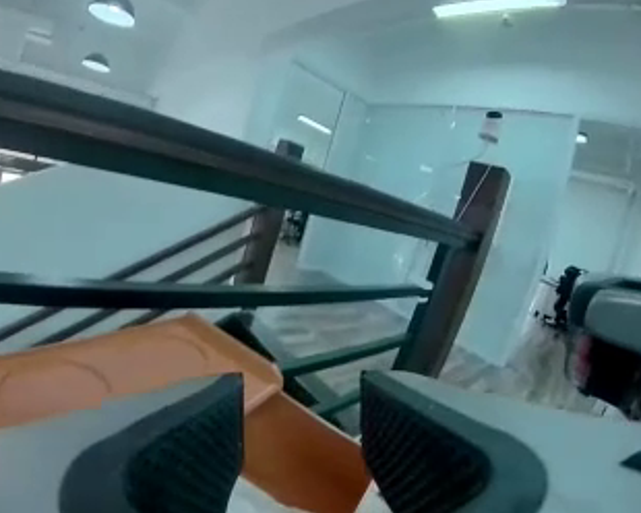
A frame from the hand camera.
Given 0.5 m, is the black railing at (x=50, y=104) nearer the camera than that?
yes
Judging by depth only, is pixel (x=104, y=257) nearer to the viewer than pixel (x=154, y=5)?
yes
Depth to pixel (x=416, y=344), please. Give it in metres.
1.22 m
